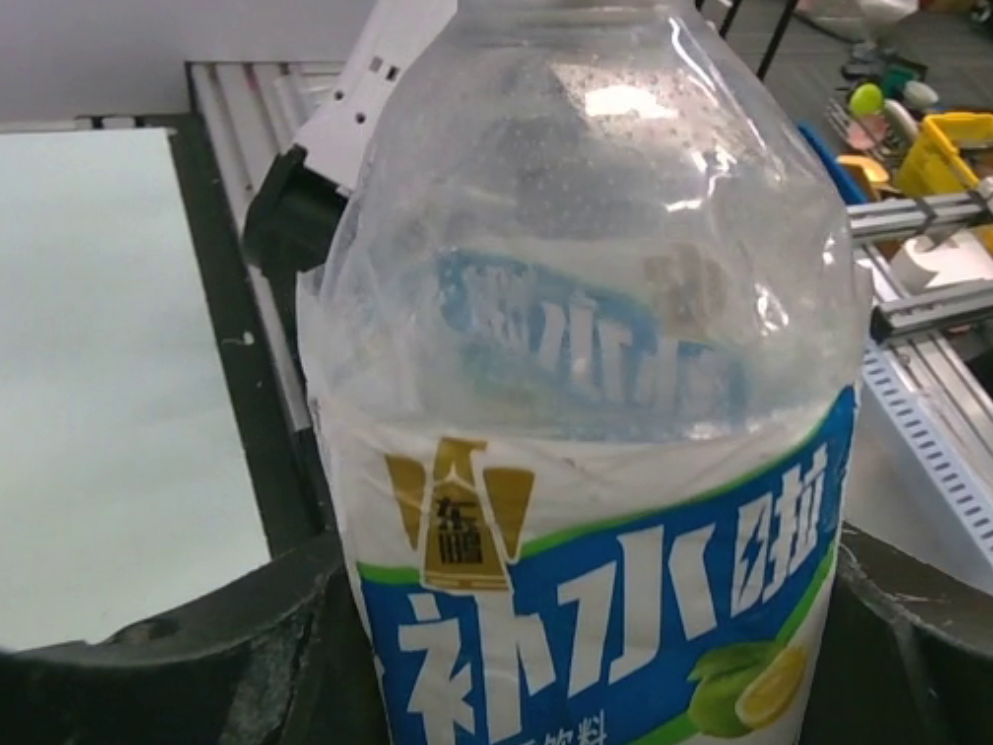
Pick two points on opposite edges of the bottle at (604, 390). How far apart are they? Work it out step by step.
Real span ~ 6.1 cm
Opposite edges: (310, 390), (856, 390)
Apparent span = 856 - 310 = 546 px
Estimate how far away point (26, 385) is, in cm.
46.7
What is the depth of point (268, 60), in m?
0.68
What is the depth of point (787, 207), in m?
0.08
